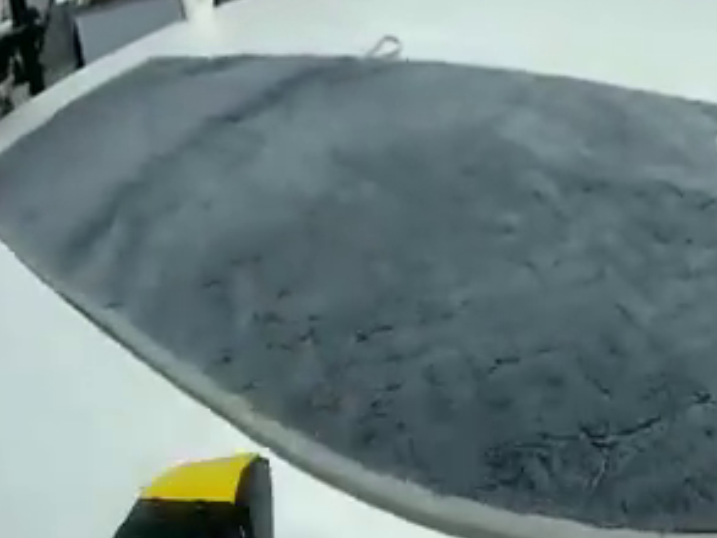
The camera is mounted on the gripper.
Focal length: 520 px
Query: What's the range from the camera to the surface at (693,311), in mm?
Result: 168 millimeters
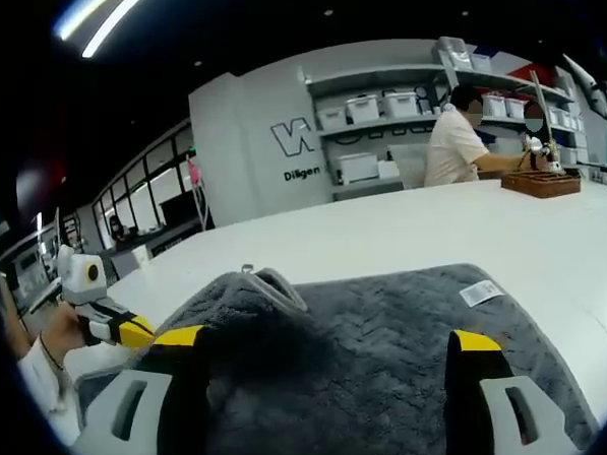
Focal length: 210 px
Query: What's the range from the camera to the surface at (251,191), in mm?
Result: 2686 millimeters
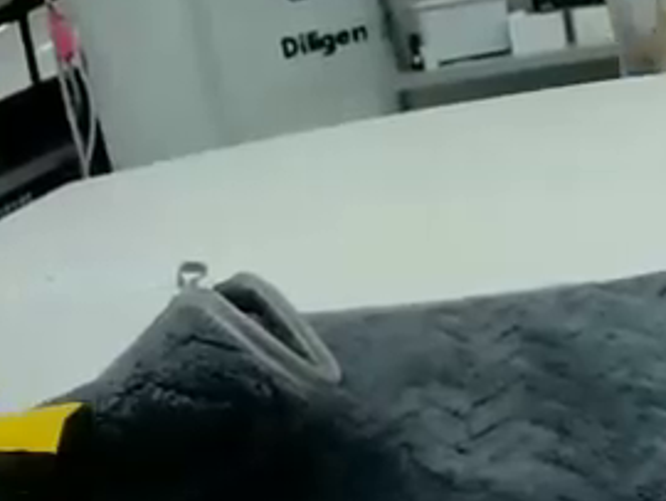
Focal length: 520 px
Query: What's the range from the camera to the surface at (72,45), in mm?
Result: 2413 millimeters
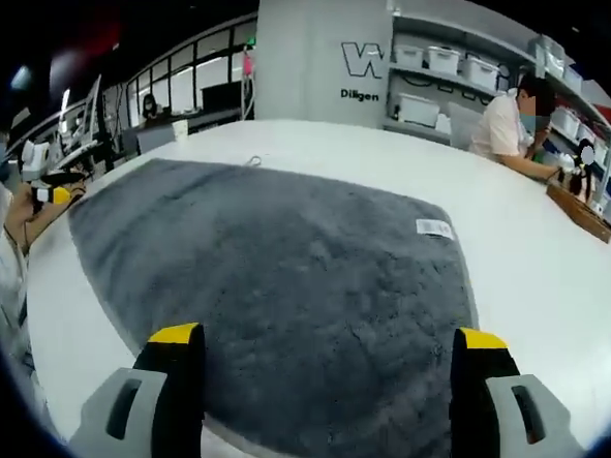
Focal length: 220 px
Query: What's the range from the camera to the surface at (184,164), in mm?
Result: 434 millimeters
